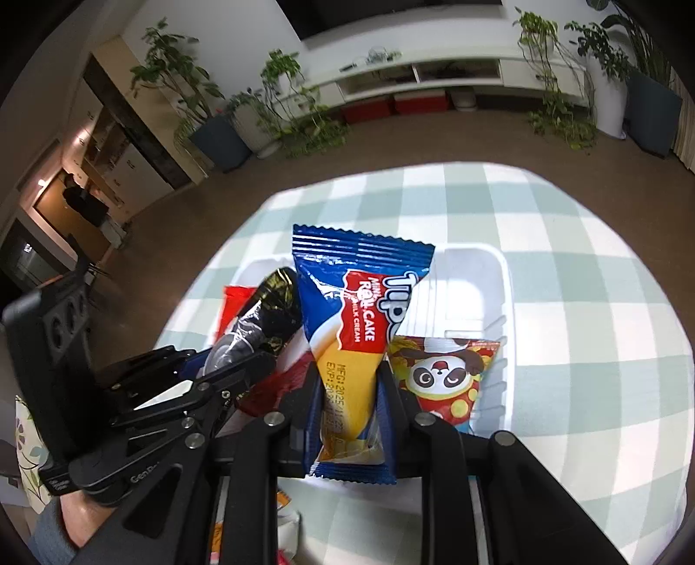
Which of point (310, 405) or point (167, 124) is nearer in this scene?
point (310, 405)

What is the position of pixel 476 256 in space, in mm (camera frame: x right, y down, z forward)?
(103, -36, 195)

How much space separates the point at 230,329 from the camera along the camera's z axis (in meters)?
0.16

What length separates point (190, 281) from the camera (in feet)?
4.54

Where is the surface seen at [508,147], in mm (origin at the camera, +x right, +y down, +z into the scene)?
(773, -739, 952)

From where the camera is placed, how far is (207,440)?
6.4 centimetres

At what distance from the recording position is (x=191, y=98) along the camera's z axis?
1.44 metres

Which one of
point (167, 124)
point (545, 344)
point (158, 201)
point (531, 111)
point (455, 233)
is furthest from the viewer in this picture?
point (158, 201)

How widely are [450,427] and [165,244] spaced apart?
2528mm

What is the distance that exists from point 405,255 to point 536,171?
1.19m

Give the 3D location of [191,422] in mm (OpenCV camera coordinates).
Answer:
(-63, 49, 87)

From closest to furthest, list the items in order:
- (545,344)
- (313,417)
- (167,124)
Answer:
(313,417), (545,344), (167,124)

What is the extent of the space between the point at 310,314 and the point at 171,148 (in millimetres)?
3056

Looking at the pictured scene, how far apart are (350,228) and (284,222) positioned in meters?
0.11

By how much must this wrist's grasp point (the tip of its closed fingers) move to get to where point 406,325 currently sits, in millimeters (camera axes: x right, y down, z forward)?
(46, -17, 83)

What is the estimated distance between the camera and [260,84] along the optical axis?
140.7 cm

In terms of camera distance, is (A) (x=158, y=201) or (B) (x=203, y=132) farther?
(A) (x=158, y=201)

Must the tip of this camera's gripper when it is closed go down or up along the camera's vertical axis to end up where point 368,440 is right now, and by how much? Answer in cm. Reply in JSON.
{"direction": "down", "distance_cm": 2.4}

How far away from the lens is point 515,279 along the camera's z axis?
0.19 metres

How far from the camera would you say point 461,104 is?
47.44 inches

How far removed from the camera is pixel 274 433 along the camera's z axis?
0.07m

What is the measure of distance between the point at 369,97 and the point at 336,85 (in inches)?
9.34

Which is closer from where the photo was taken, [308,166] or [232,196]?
[308,166]

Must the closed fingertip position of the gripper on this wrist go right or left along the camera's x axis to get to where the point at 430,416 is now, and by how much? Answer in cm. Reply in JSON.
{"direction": "right", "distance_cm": 2.5}

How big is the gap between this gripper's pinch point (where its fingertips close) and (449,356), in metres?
0.06

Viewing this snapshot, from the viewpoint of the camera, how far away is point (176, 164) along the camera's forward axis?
87.33 inches

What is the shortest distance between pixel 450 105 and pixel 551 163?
0.81m
